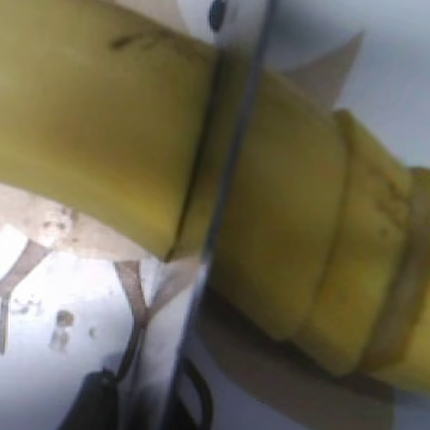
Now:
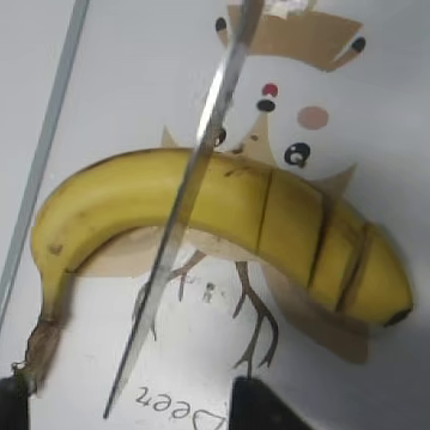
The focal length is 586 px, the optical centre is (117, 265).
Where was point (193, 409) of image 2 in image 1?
out of view
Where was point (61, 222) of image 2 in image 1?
out of view
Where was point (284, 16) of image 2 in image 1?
out of view
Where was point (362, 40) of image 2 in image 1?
out of view
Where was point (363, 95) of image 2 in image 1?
out of view
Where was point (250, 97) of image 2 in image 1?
out of view
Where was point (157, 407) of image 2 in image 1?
out of view
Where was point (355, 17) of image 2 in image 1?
out of view
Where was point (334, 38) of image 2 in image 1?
out of view
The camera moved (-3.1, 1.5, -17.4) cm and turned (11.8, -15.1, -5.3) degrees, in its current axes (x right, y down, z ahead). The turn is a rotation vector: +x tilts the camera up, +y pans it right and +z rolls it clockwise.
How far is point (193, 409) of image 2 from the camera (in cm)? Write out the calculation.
Same point in image 1: out of view, so can't triangulate
Depth ≈ 27.6 cm
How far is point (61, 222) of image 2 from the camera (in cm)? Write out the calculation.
Same point in image 1: out of view, so can't triangulate
Depth ≈ 26.8 cm
